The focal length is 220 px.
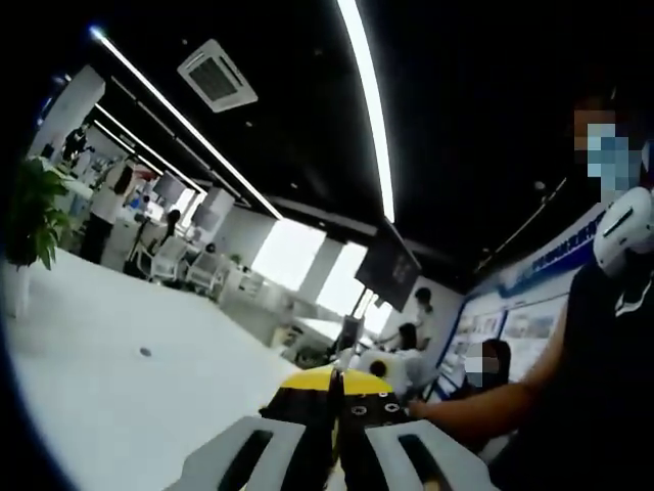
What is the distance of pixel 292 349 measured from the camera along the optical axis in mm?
2334

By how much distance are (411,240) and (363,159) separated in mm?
2063

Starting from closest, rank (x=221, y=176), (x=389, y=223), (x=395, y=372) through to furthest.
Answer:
(x=395, y=372) → (x=389, y=223) → (x=221, y=176)

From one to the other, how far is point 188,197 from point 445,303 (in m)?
7.719

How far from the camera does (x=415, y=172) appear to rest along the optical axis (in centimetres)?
237.5

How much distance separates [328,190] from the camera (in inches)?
150.09

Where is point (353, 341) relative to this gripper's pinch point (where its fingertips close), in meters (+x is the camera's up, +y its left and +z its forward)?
(-0.386, -0.091, 1.111)

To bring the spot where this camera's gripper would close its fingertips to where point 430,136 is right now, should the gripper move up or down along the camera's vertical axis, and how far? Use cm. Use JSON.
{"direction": "up", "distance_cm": 137.0}

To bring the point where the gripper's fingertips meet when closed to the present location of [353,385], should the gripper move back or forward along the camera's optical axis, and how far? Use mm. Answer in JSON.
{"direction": "back", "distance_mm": 40}

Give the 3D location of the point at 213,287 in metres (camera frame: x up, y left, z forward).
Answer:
(-0.333, 2.036, 3.104)

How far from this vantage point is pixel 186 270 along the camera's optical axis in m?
2.763

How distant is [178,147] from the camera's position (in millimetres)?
3804

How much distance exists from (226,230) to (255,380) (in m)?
6.324

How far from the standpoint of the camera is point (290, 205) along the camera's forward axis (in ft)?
15.938

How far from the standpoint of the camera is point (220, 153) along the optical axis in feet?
11.028

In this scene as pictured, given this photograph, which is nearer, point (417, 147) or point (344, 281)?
point (417, 147)

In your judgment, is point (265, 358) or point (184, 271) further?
point (184, 271)

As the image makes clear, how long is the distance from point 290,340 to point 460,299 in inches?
145.04

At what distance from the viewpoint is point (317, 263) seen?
535.8cm

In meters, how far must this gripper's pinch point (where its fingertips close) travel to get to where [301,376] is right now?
0.035

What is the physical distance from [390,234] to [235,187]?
5.756 meters

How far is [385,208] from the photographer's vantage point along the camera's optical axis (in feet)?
9.113

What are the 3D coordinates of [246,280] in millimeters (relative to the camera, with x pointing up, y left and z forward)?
(-273, 1865, 4155)

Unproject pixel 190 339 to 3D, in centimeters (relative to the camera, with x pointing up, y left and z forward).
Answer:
(-26.1, 53.8, 62.5)

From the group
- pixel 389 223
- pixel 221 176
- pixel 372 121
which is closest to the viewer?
pixel 389 223

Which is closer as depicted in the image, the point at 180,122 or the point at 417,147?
the point at 417,147

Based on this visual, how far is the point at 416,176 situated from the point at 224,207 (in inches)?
220.55
